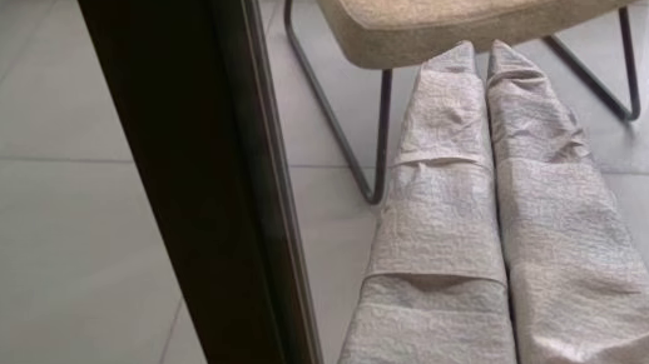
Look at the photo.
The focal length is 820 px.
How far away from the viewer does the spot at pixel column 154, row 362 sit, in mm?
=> around 1339 mm
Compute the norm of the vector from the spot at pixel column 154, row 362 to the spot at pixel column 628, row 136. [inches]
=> around 37.3 in
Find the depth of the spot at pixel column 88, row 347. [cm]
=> around 137.2 cm
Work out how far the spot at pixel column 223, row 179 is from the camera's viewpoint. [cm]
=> around 60.4 cm
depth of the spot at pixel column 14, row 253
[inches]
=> around 59.8 in
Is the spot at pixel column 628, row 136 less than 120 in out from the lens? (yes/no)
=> yes
